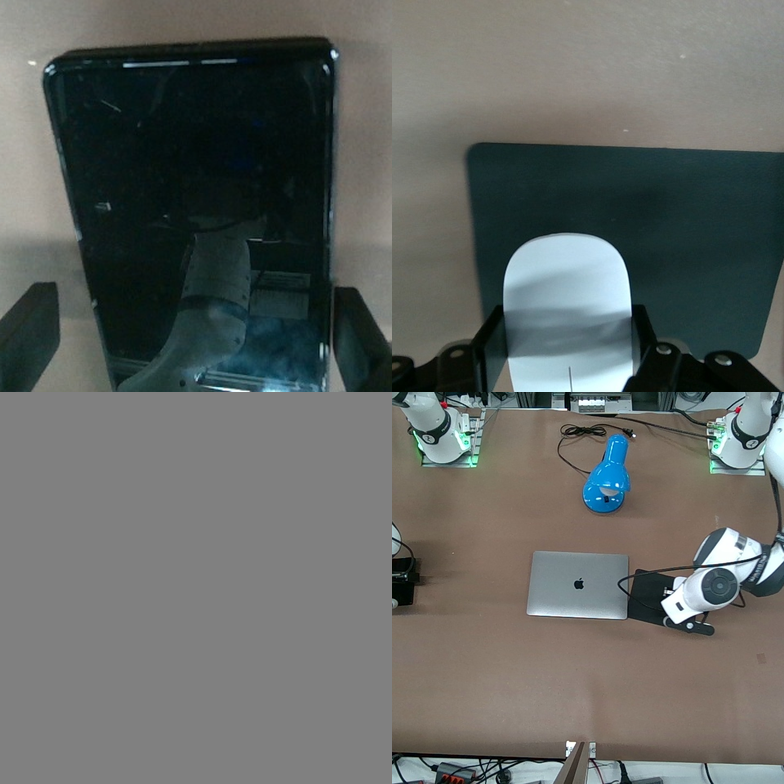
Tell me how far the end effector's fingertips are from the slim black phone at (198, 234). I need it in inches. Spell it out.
Two inches.
